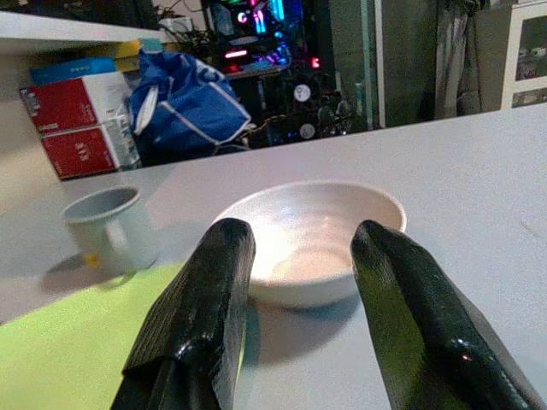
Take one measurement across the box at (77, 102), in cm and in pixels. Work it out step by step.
Real size ≈ 9.9 cm
Endpoints: (73, 79), (82, 126)
Size in pixels = sqrt((82 - 73)^2 + (126 - 79)^2) = 48 px
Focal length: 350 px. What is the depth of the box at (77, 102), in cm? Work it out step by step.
Depth = focal length * real size / size in pixels = 350 * 9.9 / 48 = 72.2 cm
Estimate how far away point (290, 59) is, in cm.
123.3
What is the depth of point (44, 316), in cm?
30.7
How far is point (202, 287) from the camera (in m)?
0.07
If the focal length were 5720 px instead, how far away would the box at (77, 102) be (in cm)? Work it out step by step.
Depth = focal length * real size / size in pixels = 5720 * 9.9 / 48 = 1179.8 cm
